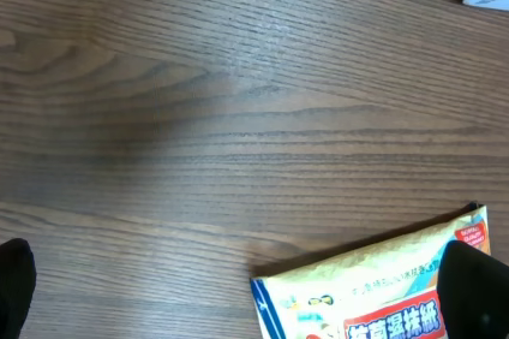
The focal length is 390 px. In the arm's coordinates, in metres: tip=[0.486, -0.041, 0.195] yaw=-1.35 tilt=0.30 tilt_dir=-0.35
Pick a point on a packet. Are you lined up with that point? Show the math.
Packet: pixel (361, 296)
Where the gripper would land: (184, 114)
Gap right in the image ≈ 0.137 m
Gap up in the image ≈ -0.146 m
Image right, in the arm's axes = (cos(yaw), sin(yaw)) = (cos(-1.35), sin(-1.35)) = (0.219, -0.976)
Image up, in the arm's axes = (-sin(yaw), cos(yaw)) = (0.976, 0.219)
Move = gap right * image right + gap up * image up = 0.137 * (0.219, -0.976) + (-0.146) * (0.976, 0.219) = (-0.112, -0.166) m
Target = tip + move = (0.486, -0.041) + (-0.112, -0.166) = (0.374, -0.207) m
Distance to move = sqrt((-0.112)^2 + (-0.166)^2) = 0.200 m
Lined up (within 0.02 m)? 0.200 >= 0.02, so no
